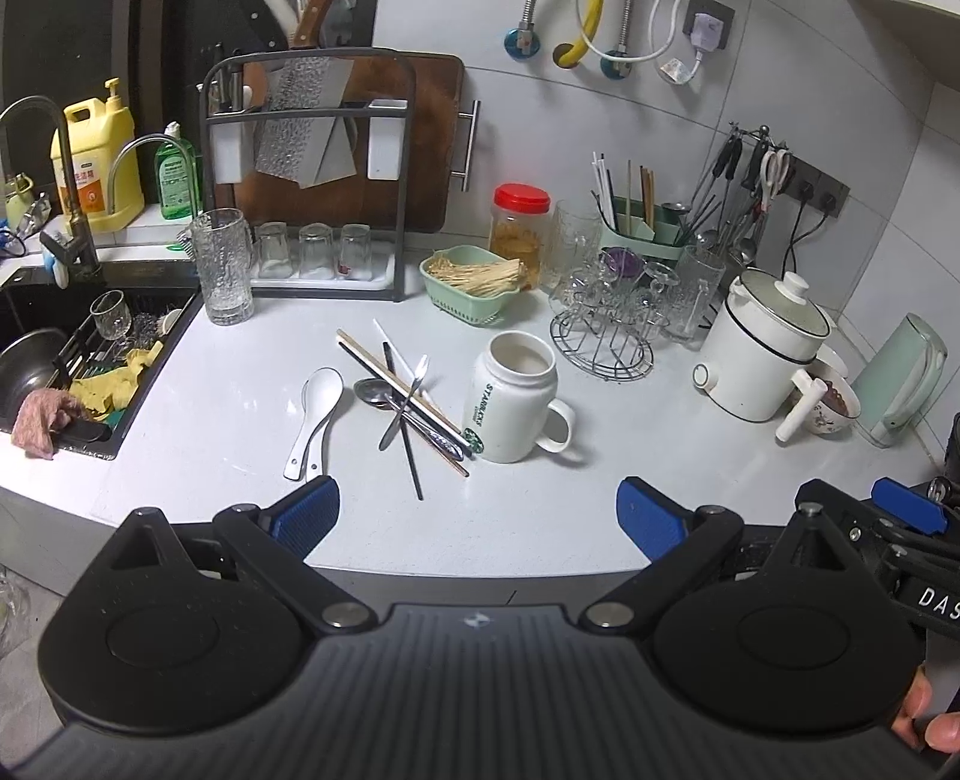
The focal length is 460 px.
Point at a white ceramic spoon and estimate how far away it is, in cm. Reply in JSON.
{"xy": [315, 414], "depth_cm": 48.5}
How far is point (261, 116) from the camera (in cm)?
45.5
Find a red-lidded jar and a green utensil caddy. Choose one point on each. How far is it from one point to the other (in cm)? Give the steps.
Red-lidded jar: pixel (519, 225), depth ≈ 68.4 cm
Green utensil caddy: pixel (642, 225), depth ≈ 70.6 cm
Difference across the image ≈ 21.5 cm
Depth difference = 70.6 − 68.4 = 2.2 cm
Total distance = √(difference across the image² + depth difference²) = √(21.5² + 2.2²) = 21.6 cm
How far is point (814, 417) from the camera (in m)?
0.566
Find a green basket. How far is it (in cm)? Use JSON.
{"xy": [471, 282], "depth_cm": 64.7}
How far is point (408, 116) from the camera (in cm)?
49.2
